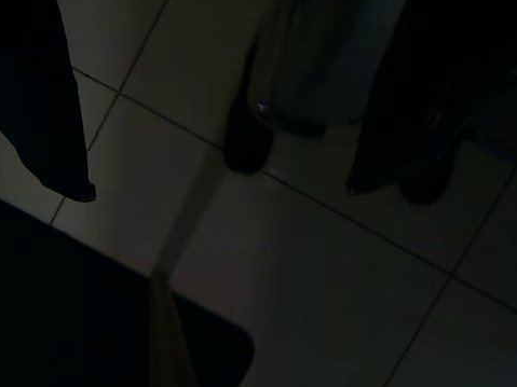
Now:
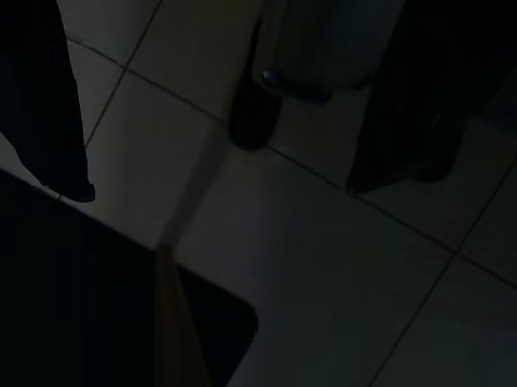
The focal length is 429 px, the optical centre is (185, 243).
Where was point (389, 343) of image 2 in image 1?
[387, 368]
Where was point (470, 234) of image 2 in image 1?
[464, 257]
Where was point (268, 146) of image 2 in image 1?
[262, 170]
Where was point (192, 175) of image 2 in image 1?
[186, 200]
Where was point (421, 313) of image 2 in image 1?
[418, 337]
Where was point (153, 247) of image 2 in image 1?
[148, 274]
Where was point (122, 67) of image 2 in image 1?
[115, 91]
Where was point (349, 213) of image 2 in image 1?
[344, 238]
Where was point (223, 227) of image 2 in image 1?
[219, 253]
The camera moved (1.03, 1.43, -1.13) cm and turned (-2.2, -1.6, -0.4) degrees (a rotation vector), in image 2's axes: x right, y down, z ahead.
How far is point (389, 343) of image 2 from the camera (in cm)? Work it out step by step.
In image 1: (387, 368)
Lens distortion: small
Corrected for the turn = (387, 368) rotated by (2.2, 1.6, 0.4) degrees = (399, 353)
Shift in x = 399 − 389 = 10 px
Pixels from centre = 399 − 185 = 214 px
Depth = (focal length × move right − pixels from centre × move ahead) / shift = (429 × 1.03 − 214 × (-1.13)) / 10 = (441.87 − (-241.82)) / 10 = 683.69 / 10 = 68.4 cm
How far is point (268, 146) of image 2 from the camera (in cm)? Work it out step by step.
In image 1: (262, 170)
Lens distortion: small
Corrected for the turn = (262, 170) rotated by (2.2, 1.6, 0.4) degrees = (276, 153)
Shift in x = 276 − 268 = 8 px, too small to triangulate
Depth by eye ≈ 65.2 cm
